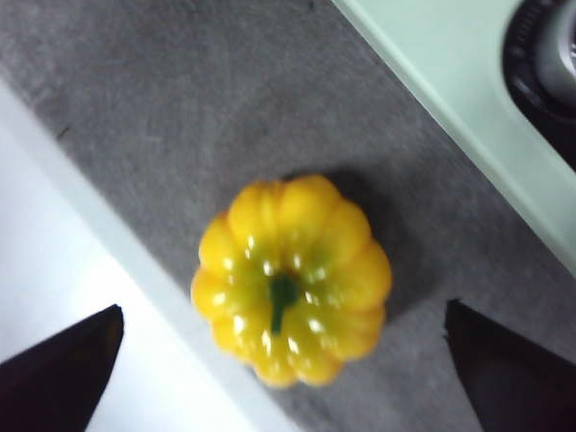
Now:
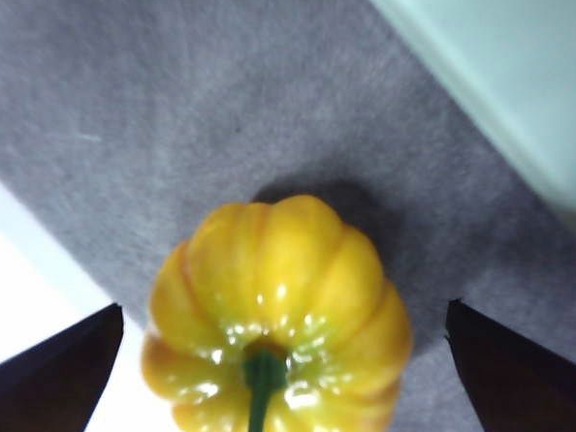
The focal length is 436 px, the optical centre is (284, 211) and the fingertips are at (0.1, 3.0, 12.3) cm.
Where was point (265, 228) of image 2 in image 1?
[284, 193]
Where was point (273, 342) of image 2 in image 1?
[290, 270]
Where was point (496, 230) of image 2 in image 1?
[461, 209]
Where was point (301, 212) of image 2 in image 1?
[309, 184]
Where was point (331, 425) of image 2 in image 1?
[331, 336]
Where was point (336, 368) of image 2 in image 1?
[333, 289]
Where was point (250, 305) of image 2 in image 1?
[273, 246]
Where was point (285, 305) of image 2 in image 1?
[298, 245]
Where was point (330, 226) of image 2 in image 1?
[331, 194]
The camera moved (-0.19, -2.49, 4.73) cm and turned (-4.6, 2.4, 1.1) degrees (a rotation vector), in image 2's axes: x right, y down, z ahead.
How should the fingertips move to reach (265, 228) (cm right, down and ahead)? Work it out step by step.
In image 1: (284, 193)
Lens distortion: small
Without the rotation = (284, 193) rotated by (4.6, -2.4, -1.1) degrees = (265, 158)
Shift in y = 158 - 228 = -70 px
Pixels from centre = 158 - 211 = -53 px
Depth = (focal length * move down - pixels from centre * move ahead) / shift = (436 * (-2.49) - (-53) * 4.73) / (-70) = (-1085.64 - (-250.69)) / (-70) = -834.95 / (-70) = 11.9 cm
Right of the camera = (x - centre x) * depth / focal length = (265 - 284) * 11.9 / 436 = -0.5 cm
Down from the camera = (y - centre y) * depth / focal length = (228 - 211) * 11.9 / 436 = 0.5 cm
From the fingertips = (right, down, depth) - fingertips = (-0.5, 0.5, 11.9) - (0.1, 3.0, 12.3) = (-0.6, -2.5, -0.4) cm
Is that point where the fingertips would close? no
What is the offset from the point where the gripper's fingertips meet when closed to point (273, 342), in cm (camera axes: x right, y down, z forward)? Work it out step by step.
In image 1: (290, 270)
Lens distortion: small
Without the rotation = (290, 270) rotated by (4.6, -2.4, -1.1) degrees = (273, 235)
Shift in y = 235 - 342 = -107 px
Pixels from centre = 235 - 211 = 24 px
Depth = (focal length * move down - pixels from centre * move ahead) / shift = (436 * (-2.49) - 24 * 4.73) / (-107) = (-1085.64 - 113.52) / (-107) = -1199.16 / (-107) = 11.2 cm
Right of the camera = (x - centre x) * depth / focal length = (273 - 284) * 11.2 / 436 = -0.3 cm
Down from the camera = (y - centre y) * depth / focal length = (342 - 211) * 11.2 / 436 = 3.4 cm
From the fingertips = (right, down, depth) - fingertips = (-0.3, 3.4, 11.2) - (0.1, 3.0, 12.3) = (-0.4, 0.4, -1.1) cm
Is that point where the fingertips would close? yes
